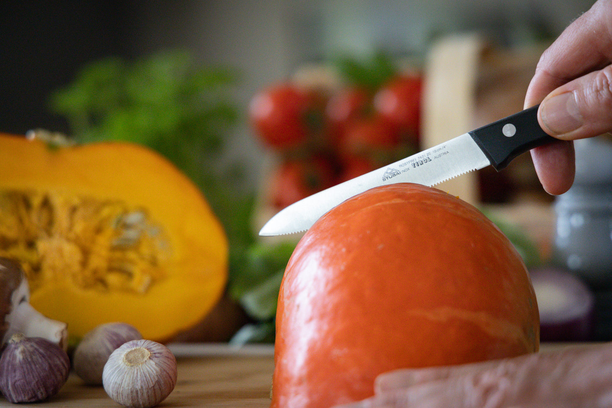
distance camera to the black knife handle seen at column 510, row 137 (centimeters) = 39.6
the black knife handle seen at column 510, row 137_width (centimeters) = 1.9
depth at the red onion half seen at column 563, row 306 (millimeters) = 504
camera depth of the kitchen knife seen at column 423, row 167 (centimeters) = 40.1
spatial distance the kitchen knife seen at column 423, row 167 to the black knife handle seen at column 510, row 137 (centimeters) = 4.4
